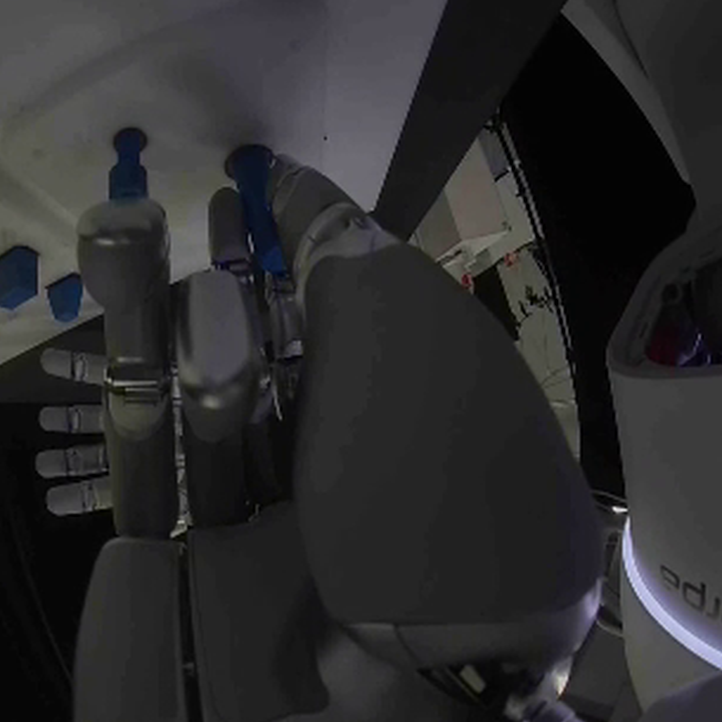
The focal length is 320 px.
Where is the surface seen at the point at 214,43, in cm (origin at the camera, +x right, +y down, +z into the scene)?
(-4.1, -6.9, 6.4)

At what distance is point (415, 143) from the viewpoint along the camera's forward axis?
0.170 metres

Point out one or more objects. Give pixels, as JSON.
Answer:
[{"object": "blue peg", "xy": [256, 197]}]

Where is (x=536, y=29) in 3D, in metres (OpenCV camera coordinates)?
(0.088, -0.125, 0.106)

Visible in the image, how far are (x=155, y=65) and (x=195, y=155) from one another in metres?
0.041

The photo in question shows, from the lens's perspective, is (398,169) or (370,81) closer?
(370,81)

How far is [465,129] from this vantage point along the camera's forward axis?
17.6cm

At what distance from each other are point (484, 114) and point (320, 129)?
0.115 meters

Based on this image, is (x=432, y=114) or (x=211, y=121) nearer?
(x=211, y=121)

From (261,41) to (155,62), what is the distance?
0.104 ft

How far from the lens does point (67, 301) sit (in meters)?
0.120

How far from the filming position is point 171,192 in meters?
0.114

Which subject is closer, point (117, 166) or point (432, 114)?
point (117, 166)

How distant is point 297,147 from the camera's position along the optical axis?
0.124 m

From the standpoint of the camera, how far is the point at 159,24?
0.052 meters

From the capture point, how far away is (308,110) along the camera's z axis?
106 mm

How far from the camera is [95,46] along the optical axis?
1.86 inches

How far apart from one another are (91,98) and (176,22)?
0.105 ft
